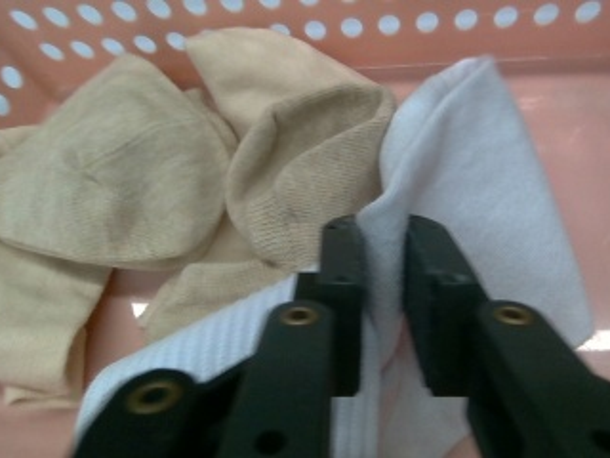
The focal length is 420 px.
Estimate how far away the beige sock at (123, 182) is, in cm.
13.9
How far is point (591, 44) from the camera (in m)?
0.166
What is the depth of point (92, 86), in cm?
15.3
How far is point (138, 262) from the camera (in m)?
0.133
